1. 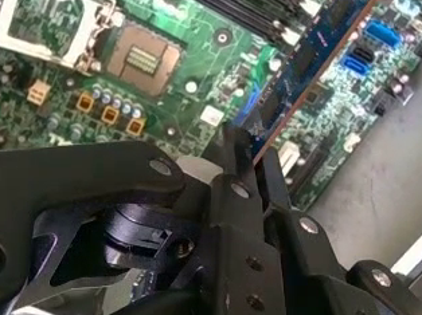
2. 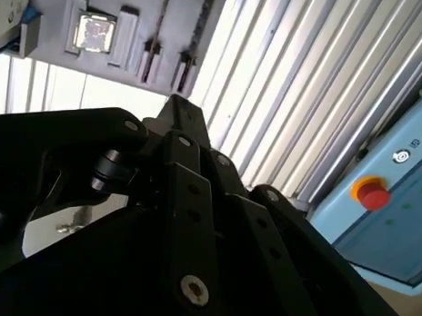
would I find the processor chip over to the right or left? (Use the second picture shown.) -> left
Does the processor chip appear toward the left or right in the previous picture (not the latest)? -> left
